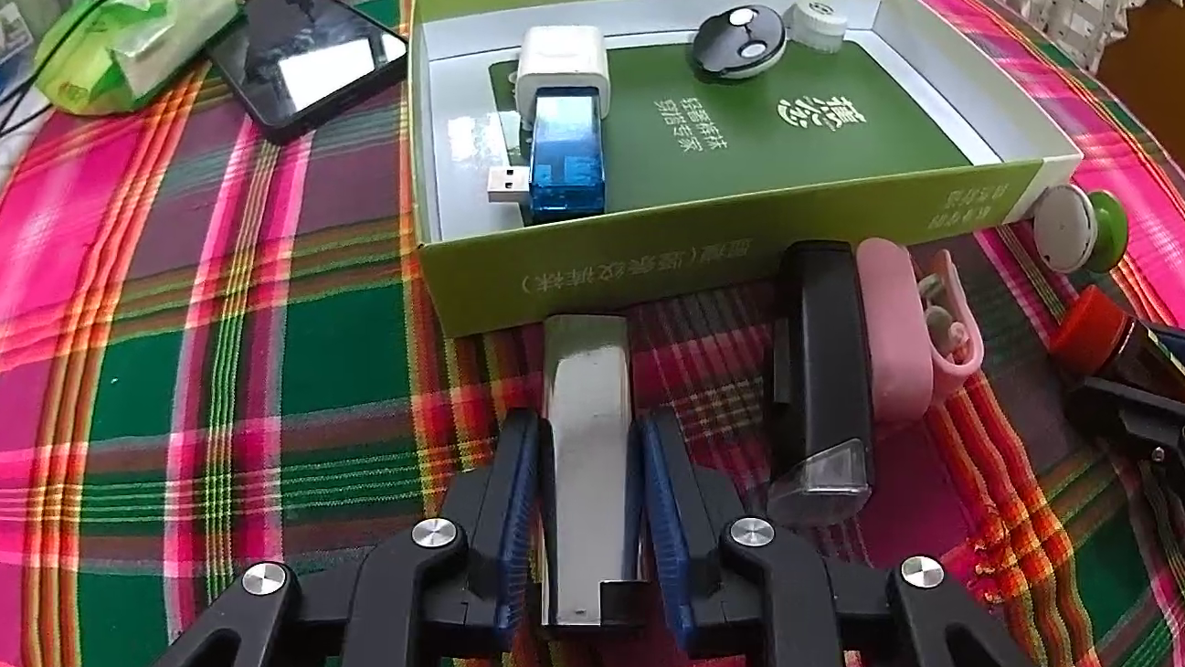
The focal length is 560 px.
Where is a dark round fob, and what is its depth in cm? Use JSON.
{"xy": [735, 44], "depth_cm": 20.7}
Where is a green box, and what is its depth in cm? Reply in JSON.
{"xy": [878, 184], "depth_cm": 13.1}
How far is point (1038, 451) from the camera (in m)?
0.119
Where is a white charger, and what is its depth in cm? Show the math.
Location: (558, 56)
Edge pixels: (516, 78), (608, 69)
Size in the image = √((608 - 516)² + (78 - 69)²) = 92 px
Physical size ≈ 3.1 cm
Distance from the camera = focal length · physical size / size in the image = 560 · 3.1 / 92 = 18.9 cm
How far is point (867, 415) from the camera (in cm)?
10.3
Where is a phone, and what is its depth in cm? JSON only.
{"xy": [304, 56], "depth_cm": 22.0}
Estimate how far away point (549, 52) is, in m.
0.189
